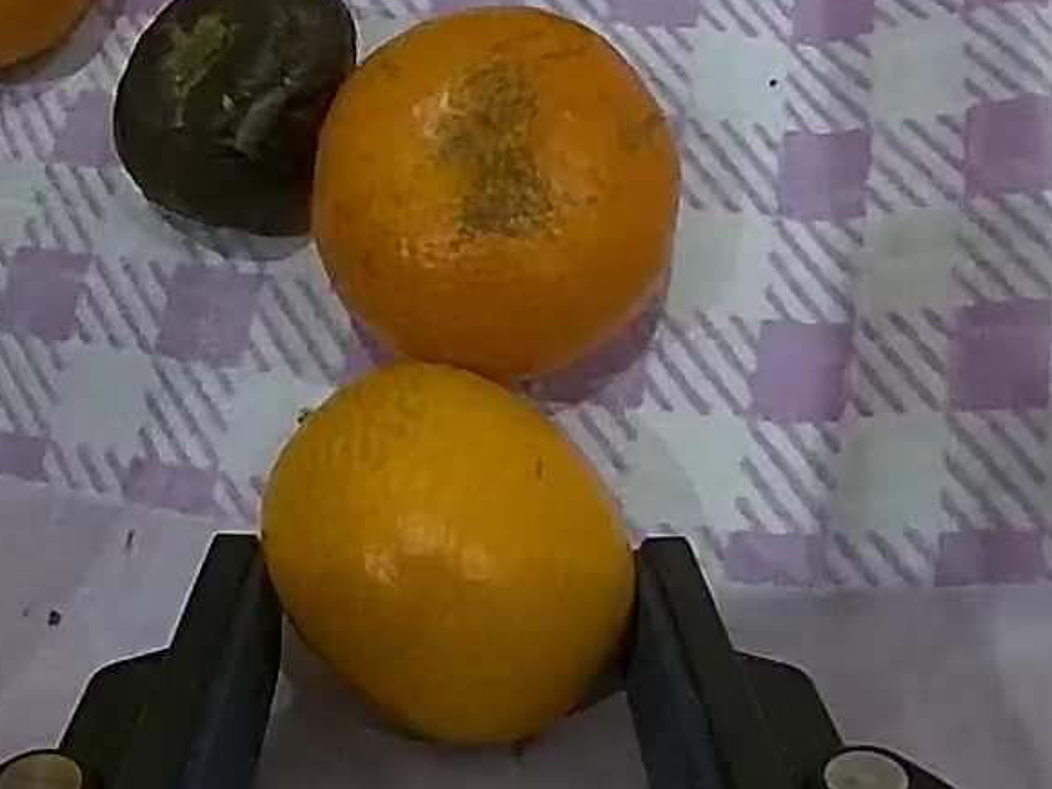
The width of the orange at (447, 551) is 0.039 m.
Looking at the orange at (447, 551) and the dark fruit at (246, 59), the camera sits closer to the orange.
